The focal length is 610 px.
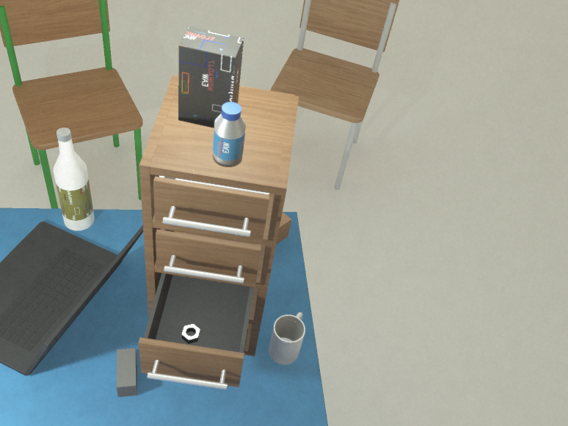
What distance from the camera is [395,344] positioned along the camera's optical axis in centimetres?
250.0

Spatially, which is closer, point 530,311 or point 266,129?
point 266,129

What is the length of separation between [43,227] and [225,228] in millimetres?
743

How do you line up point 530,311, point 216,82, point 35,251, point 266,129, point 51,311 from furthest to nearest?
point 530,311
point 35,251
point 51,311
point 266,129
point 216,82

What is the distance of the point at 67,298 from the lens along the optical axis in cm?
142.5

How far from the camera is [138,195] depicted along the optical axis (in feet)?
9.272

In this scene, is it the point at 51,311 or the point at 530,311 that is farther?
the point at 530,311

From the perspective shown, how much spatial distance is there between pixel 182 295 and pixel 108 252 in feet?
1.052

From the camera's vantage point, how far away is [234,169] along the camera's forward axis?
1004mm

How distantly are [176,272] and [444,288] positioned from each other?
1.867 m

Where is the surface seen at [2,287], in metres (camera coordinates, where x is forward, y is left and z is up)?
(1.422, 0.651, -0.173)

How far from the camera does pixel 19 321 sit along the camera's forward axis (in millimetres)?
1370

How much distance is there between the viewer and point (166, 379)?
1112 millimetres

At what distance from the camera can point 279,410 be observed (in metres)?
1.324

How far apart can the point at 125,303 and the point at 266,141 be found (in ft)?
2.031

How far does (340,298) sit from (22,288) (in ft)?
4.835

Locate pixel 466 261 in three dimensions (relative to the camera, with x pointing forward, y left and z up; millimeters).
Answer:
(2847, -846, -225)

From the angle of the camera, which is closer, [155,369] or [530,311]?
[155,369]

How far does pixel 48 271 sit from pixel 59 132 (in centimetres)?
33.9

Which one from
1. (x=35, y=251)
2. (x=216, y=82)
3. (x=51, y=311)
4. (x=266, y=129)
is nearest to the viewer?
(x=216, y=82)

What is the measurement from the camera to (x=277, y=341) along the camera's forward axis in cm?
133.9

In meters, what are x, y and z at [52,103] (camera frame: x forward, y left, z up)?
(2.514, 0.948, 0.451)

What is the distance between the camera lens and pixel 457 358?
249.6cm
